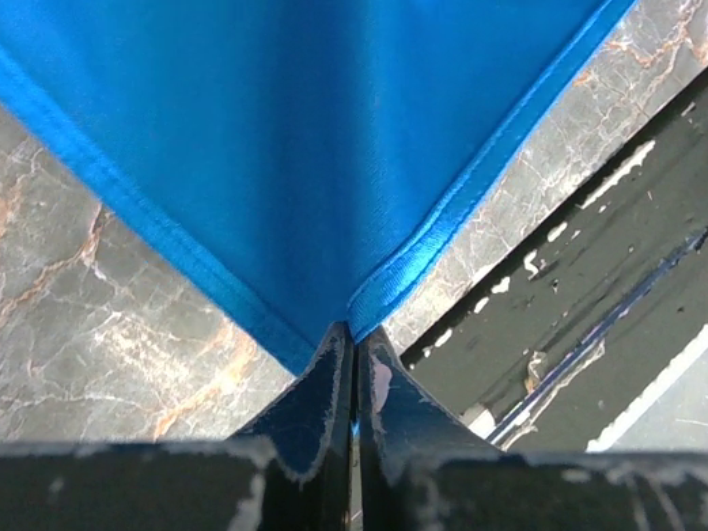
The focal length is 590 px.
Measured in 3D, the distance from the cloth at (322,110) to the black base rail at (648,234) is 0.176 m.
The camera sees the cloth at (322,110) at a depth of 0.181 m.
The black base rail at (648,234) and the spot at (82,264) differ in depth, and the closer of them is the spot at (82,264).
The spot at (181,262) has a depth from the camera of 0.181 m.
